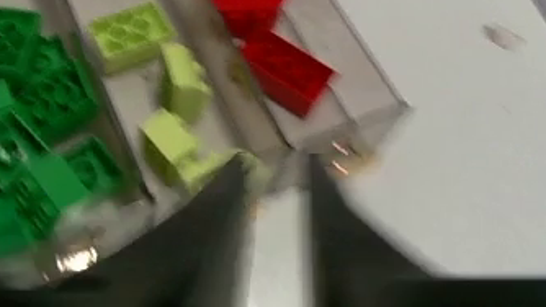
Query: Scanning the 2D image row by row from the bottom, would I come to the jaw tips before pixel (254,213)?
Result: No.
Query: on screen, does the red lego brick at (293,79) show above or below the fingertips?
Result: Above.
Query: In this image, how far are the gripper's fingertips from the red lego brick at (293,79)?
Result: Approx. 11.0 inches.
